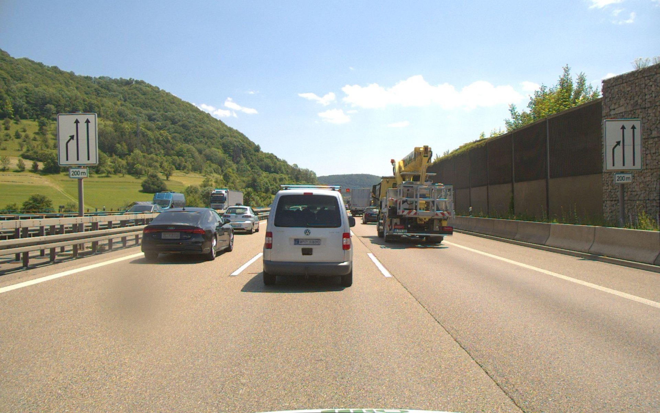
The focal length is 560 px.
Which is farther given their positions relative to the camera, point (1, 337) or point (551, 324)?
point (551, 324)

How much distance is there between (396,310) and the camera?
826cm

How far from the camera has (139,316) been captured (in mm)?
7642

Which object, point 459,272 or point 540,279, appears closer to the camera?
point 540,279

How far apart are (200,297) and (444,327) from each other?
4.20 metres

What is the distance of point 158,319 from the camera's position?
747 cm

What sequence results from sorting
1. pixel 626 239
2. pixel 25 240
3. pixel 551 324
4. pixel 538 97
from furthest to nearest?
pixel 538 97 > pixel 626 239 > pixel 25 240 > pixel 551 324

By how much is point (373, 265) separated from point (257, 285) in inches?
175

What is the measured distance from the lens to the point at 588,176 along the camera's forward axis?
22.5 meters

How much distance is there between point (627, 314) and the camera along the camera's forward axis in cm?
796

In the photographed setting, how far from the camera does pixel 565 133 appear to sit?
24.4 m

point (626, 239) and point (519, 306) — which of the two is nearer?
point (519, 306)

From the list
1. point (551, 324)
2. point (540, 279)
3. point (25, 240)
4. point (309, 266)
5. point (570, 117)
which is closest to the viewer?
point (551, 324)

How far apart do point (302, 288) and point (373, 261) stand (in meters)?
5.56

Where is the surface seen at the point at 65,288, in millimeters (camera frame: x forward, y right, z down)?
(10080, -4897, 1479)

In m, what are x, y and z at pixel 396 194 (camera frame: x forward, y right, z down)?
(23.34, 2.55, -0.33)

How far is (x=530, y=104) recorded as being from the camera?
114 ft

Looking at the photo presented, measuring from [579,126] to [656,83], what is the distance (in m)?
4.55

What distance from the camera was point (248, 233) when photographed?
2978cm

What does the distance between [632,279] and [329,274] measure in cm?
680

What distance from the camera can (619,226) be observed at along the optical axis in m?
17.1

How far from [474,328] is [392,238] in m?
16.3

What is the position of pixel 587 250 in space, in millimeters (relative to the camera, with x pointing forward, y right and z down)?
(18015, 8176, 1467)
